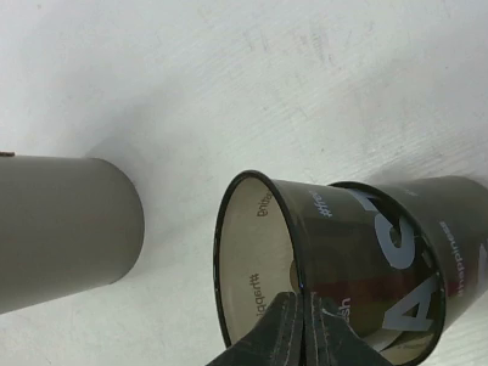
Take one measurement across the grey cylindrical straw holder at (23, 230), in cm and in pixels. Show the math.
True size ≈ 9.7 cm
Edge pixels: (31, 157), (31, 304)
Size in the image = 304 − 157 = 147 px
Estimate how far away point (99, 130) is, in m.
0.385
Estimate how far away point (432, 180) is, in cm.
25.7
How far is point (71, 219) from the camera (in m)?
0.314
